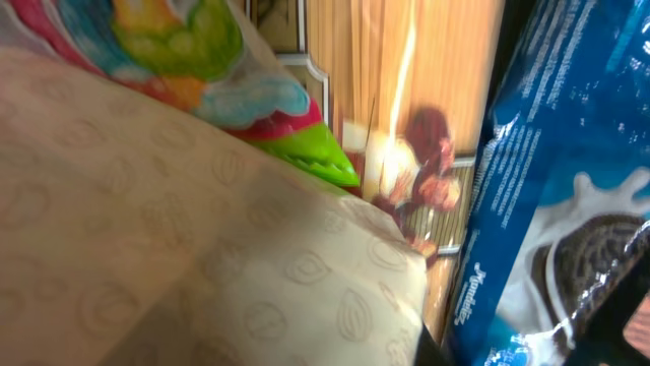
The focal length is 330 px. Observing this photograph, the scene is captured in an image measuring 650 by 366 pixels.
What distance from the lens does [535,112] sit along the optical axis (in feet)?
0.294

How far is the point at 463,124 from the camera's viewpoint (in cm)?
8.5

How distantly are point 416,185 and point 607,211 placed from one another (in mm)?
53

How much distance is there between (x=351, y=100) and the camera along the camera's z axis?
76 millimetres

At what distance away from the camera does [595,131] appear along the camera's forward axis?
0.282 feet

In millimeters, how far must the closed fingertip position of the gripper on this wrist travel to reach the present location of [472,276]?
45

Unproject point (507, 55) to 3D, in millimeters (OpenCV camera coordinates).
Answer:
(49, -35, 89)

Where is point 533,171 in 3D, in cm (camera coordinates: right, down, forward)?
(5.9, -0.4, 9.3)

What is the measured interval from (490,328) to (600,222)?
0.140 ft

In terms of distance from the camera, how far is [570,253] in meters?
0.092

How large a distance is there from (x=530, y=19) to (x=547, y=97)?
0.020 m

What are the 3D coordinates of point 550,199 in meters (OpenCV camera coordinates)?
(0.063, 0.004, 0.092)

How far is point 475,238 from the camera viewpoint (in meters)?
0.098

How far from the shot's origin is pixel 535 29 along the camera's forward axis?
0.277 feet

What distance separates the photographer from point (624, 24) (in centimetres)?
7.5

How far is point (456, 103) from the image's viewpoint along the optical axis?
82mm

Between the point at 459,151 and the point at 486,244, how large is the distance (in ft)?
0.101

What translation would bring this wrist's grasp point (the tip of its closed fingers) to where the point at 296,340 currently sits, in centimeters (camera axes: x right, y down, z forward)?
(-0.4, -0.9, -4.2)

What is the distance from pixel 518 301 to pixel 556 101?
0.057 metres

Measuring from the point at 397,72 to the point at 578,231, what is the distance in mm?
68
